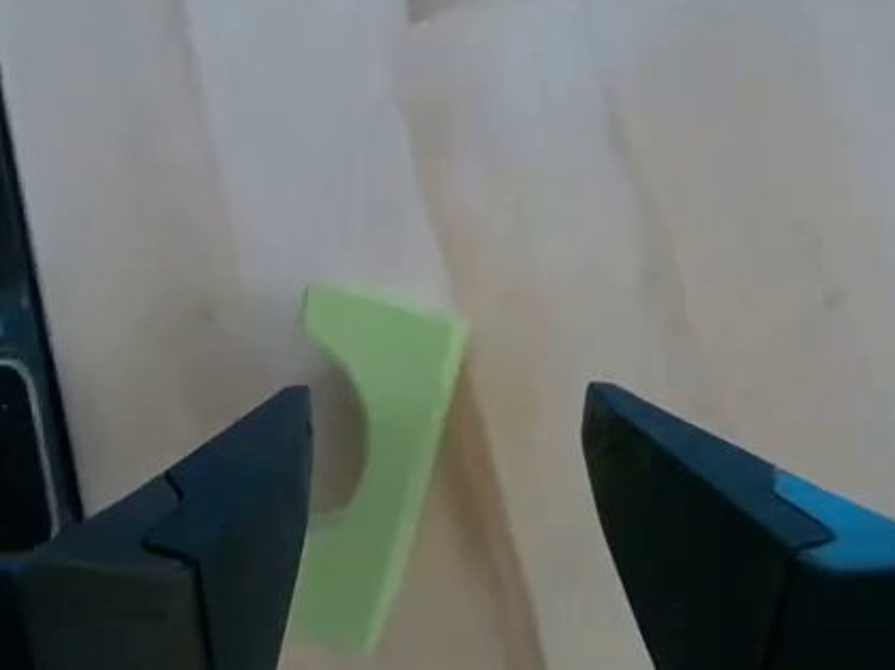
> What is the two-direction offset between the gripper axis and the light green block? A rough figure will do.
0.01 m left, 0.00 m up
